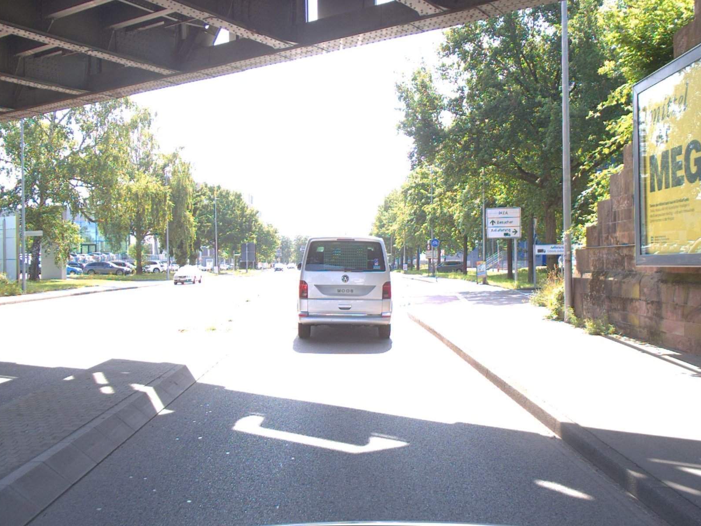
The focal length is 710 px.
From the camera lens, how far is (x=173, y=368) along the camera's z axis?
29.4 ft

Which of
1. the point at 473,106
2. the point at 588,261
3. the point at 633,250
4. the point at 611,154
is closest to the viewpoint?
the point at 633,250

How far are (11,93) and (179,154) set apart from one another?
5553cm

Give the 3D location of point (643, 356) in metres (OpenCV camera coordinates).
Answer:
(4.20, 1.28, 10.10)

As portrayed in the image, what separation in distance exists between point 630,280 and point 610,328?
1.23 m

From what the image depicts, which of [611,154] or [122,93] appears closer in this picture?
[611,154]

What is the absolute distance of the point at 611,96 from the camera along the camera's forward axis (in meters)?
12.4

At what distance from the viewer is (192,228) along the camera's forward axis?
80167mm

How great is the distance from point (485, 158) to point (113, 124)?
1133 inches

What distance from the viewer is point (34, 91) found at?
1502cm

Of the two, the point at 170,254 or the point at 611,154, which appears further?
the point at 170,254

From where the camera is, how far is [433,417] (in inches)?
278

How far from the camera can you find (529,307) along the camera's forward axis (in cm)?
2068

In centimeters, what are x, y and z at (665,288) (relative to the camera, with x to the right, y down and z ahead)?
(487, 37, 1089)

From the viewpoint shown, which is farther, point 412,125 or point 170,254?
point 170,254

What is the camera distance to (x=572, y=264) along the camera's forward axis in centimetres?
1546

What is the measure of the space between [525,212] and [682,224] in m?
31.4

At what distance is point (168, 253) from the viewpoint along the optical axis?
3084 inches

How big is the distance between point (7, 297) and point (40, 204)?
722 inches

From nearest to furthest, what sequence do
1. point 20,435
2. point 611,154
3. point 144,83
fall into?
1. point 20,435
2. point 611,154
3. point 144,83

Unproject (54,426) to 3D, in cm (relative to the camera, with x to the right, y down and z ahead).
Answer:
(-245, 129, 588)

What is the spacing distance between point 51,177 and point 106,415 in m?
47.4

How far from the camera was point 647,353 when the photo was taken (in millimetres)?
10308
